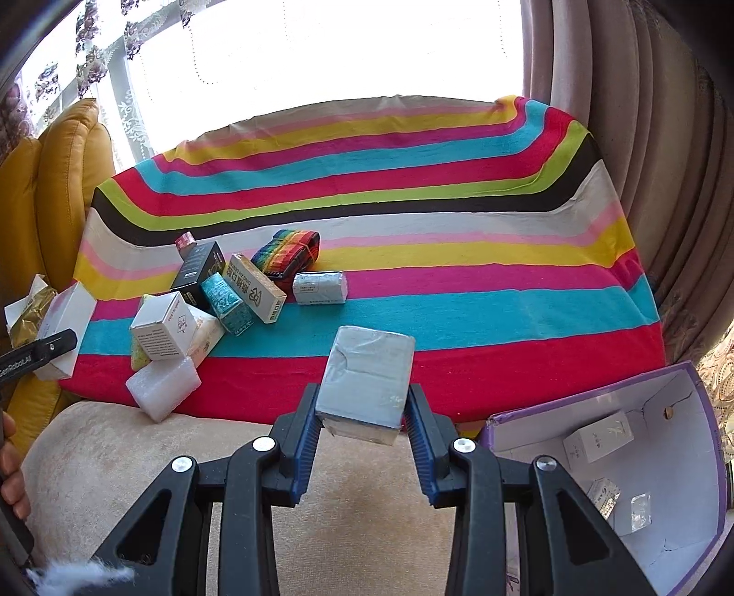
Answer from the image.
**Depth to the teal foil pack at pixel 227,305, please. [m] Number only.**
0.234

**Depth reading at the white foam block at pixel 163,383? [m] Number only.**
0.176

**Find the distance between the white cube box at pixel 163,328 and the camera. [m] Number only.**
0.175

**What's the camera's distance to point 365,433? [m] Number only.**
0.108

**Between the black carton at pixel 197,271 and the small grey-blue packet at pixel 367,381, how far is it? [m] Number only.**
0.253

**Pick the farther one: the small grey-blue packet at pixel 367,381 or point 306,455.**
small grey-blue packet at pixel 367,381

